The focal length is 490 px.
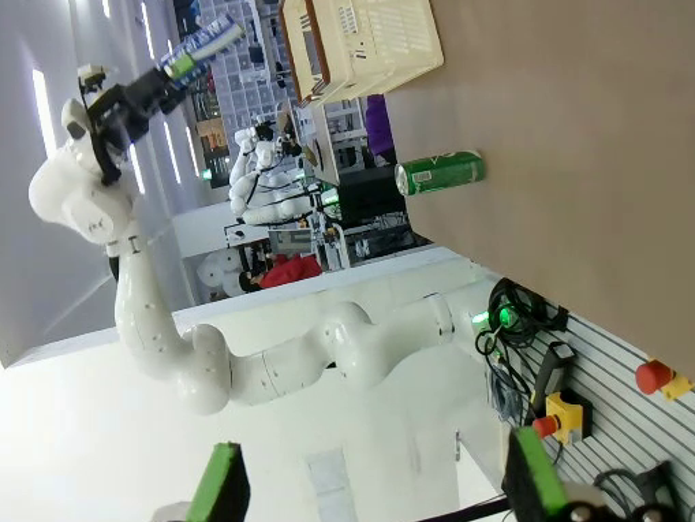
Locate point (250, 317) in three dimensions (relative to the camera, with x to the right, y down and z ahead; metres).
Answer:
(-0.396, 0.229, 1.973)

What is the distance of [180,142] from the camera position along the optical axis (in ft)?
23.873

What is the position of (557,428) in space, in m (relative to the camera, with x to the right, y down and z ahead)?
(0.371, 0.289, 0.777)

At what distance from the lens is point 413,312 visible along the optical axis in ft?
3.408

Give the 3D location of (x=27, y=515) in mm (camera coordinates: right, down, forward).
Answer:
(-1697, 1325, 1966)

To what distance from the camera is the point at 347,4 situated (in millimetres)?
718

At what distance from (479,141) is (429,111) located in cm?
19.2

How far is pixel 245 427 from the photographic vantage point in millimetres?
2066

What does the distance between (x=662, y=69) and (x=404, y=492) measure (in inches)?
93.85

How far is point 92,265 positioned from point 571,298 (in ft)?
11.415

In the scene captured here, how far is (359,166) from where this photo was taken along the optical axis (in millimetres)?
4266

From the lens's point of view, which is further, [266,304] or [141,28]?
[141,28]

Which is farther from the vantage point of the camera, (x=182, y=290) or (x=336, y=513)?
(x=182, y=290)

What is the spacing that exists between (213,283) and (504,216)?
6025 mm

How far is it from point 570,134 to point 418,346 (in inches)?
24.53

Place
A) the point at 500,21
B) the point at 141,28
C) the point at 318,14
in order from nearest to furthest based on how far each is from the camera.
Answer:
the point at 500,21, the point at 318,14, the point at 141,28

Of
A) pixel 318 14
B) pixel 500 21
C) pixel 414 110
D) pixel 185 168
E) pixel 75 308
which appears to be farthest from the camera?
pixel 185 168

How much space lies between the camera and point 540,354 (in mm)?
910

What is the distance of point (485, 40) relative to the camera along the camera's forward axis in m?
0.624

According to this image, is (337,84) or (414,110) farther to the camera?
(414,110)

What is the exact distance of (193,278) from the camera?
22.239 feet

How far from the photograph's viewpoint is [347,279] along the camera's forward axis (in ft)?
6.979

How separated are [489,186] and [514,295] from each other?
295 mm
